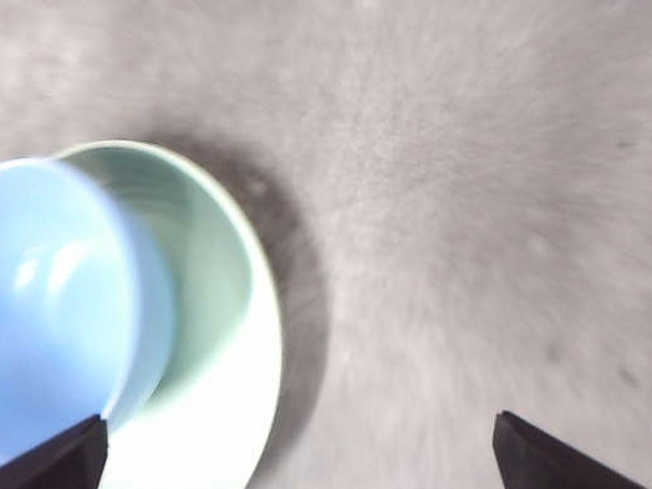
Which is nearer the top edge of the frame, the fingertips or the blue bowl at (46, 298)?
the blue bowl at (46, 298)

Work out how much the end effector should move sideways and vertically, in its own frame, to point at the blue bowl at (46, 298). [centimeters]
left 13.2 centimeters, then down 3.3 centimeters

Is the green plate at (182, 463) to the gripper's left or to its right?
left

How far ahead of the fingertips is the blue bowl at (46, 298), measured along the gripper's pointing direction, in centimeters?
16.7 centimeters

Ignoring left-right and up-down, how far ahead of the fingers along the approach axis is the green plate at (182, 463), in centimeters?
11.2 centimeters

